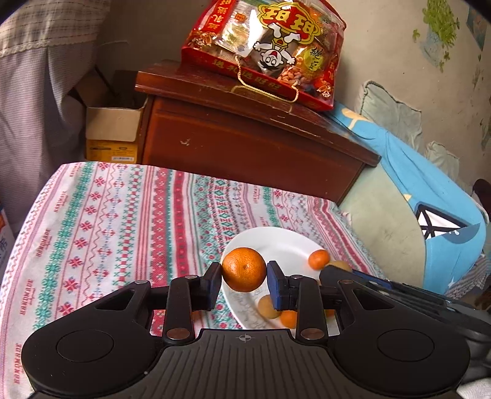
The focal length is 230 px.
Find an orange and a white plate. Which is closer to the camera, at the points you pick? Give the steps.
Orange: at (242, 266), depth ≈ 14.0 cm
White plate: at (287, 247), depth ≈ 34.2 cm
Depths: 14.0 < 34.2
Closer: orange
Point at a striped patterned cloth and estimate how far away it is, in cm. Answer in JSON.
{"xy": [103, 226], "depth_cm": 24.6}
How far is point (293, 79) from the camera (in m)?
0.477
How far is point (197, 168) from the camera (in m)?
0.376
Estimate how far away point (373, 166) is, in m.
0.459
